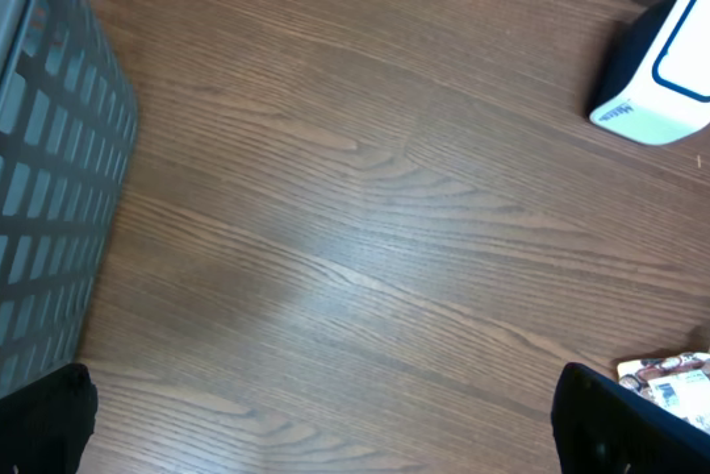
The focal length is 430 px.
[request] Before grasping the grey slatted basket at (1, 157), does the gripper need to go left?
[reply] Yes
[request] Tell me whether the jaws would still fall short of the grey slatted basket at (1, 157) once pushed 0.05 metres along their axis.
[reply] Yes
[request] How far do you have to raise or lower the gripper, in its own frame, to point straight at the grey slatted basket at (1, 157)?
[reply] Up: 0.022 metres
